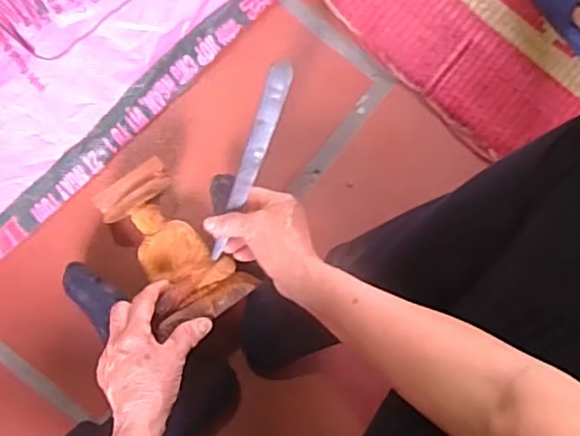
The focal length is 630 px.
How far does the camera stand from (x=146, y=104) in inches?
27.22

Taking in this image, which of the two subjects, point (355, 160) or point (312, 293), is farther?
point (355, 160)

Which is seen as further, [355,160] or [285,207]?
[355,160]

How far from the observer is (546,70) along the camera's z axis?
2.516 feet

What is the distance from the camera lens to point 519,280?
0.466 m

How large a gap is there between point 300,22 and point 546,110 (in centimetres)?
30.4

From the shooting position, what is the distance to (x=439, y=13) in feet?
2.478

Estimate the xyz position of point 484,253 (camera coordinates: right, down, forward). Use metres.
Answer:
(0.149, 0.028, 0.491)

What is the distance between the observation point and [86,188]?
2.244ft

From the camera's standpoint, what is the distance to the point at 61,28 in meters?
0.703

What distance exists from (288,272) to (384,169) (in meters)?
0.242

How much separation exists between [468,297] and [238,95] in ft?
1.204

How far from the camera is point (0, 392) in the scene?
2.129 feet

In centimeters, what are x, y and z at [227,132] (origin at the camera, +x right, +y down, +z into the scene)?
(-7.4, -9.7, 72.4)

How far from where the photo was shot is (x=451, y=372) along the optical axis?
0.428 metres

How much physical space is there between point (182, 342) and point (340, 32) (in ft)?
1.326

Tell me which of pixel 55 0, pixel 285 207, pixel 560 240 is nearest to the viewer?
pixel 560 240

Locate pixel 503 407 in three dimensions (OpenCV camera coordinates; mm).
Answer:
(132, 119, 391)

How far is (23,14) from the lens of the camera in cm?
69.7

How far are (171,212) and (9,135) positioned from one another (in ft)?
0.648

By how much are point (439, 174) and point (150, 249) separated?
1.086 ft

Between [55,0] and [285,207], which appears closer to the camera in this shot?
[285,207]

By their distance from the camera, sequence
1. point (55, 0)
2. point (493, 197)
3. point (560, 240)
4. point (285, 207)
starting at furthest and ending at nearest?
1. point (55, 0)
2. point (285, 207)
3. point (493, 197)
4. point (560, 240)
